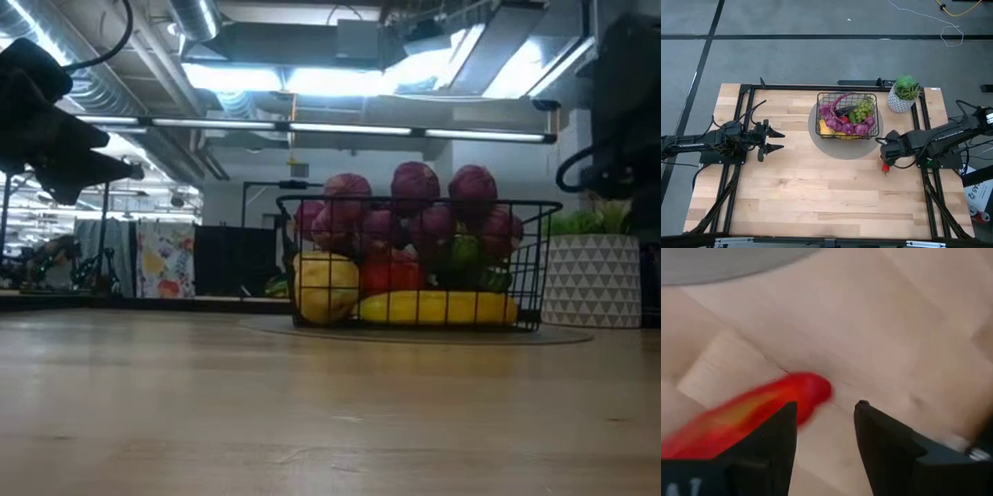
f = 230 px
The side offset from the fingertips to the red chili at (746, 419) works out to 0.043 m left.
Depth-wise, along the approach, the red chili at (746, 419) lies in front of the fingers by 0.009 m.
